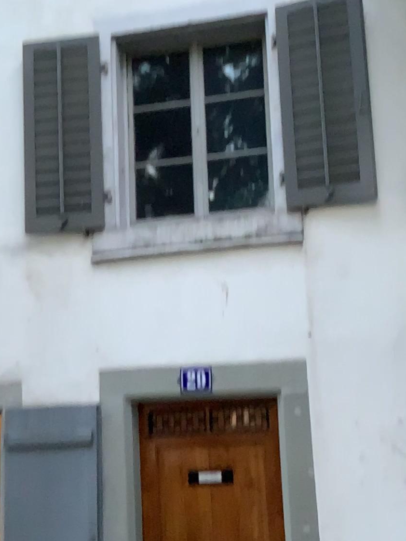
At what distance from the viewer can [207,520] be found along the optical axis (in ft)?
16.0

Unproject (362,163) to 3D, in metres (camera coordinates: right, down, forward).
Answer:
(0.99, -0.67, 4.80)

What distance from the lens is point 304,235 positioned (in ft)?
15.9

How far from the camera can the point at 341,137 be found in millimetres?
4839

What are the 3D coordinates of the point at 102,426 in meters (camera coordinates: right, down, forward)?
(-0.65, 1.01, 4.99)

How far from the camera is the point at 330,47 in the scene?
4936 mm

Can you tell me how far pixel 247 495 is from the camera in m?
4.87

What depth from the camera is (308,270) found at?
15.7 feet

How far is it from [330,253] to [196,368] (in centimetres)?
110

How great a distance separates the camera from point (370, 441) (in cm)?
457

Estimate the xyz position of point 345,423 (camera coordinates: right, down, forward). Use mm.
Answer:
(847, 912, 4612)

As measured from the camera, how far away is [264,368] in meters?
4.81

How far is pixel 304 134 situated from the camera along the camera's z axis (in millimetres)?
4903
